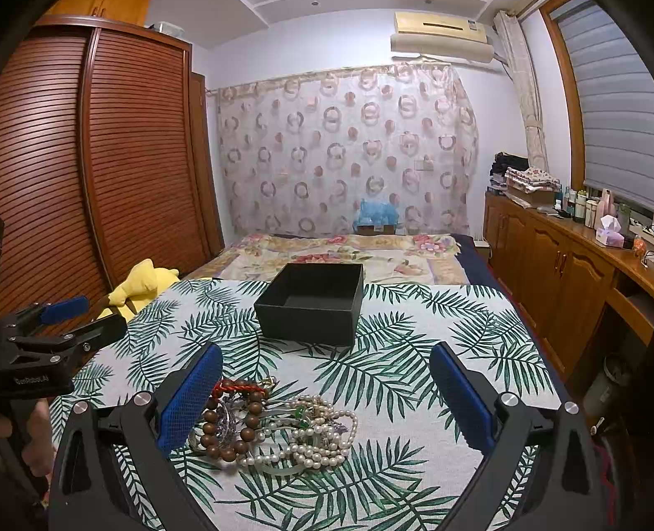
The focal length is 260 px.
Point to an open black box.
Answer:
(313, 303)

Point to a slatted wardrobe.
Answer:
(79,161)

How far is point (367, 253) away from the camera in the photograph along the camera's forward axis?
1.332 metres

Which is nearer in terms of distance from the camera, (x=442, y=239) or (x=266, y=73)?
(x=442, y=239)

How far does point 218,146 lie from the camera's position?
2.121 m

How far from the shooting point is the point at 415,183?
1978mm

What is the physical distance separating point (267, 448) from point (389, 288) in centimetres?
32.0

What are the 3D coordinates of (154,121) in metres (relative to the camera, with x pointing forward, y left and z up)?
(0.910, 0.857, 0.732)

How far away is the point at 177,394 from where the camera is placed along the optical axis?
0.223ft

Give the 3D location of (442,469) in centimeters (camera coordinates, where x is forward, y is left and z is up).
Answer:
(14.9, -9.9, -17.3)

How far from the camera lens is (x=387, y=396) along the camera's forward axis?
0.776 feet

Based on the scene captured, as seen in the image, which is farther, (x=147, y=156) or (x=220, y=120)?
(x=220, y=120)

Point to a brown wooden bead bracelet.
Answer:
(228, 425)

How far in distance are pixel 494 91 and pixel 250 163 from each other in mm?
2309

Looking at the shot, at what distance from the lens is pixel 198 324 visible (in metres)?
0.378

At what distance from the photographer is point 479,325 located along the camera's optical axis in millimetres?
313

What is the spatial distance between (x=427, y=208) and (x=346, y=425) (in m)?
2.088

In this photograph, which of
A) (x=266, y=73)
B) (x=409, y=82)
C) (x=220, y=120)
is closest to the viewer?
(x=409, y=82)

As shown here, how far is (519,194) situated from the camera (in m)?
1.319

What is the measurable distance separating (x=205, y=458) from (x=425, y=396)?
0.232 m
